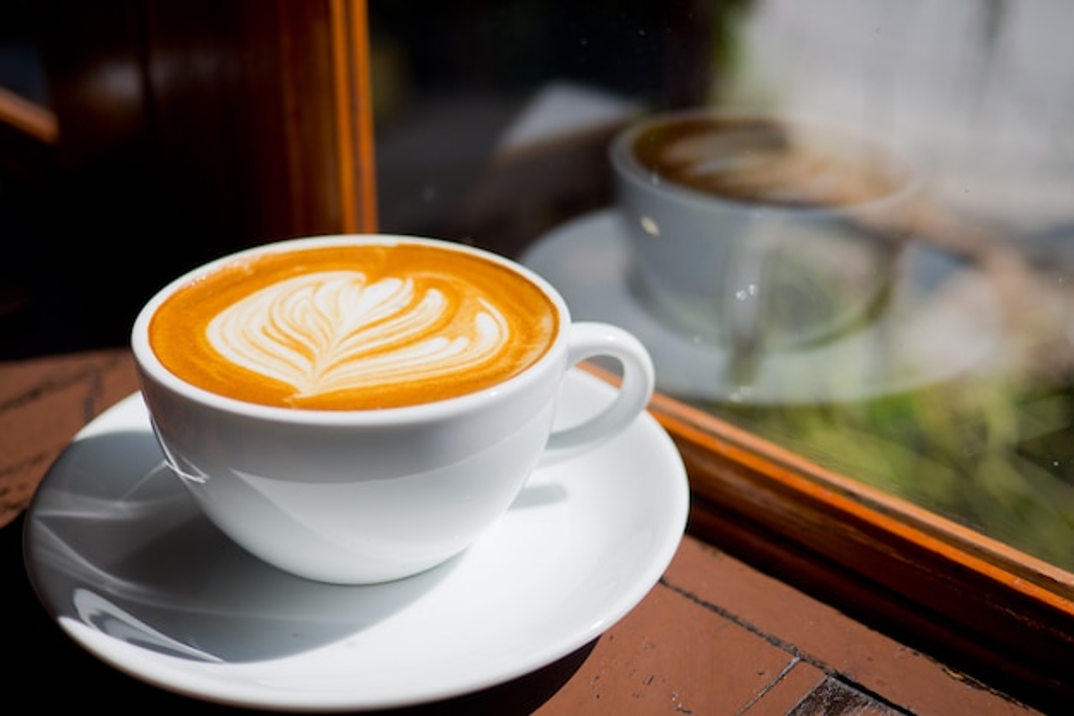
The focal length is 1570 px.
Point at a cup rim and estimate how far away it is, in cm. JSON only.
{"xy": [343, 416], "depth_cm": 34.6}
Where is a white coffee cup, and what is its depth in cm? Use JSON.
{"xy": [388, 447], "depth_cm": 34.8}
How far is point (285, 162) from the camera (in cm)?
52.0
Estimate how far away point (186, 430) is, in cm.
35.8
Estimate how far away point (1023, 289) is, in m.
0.441
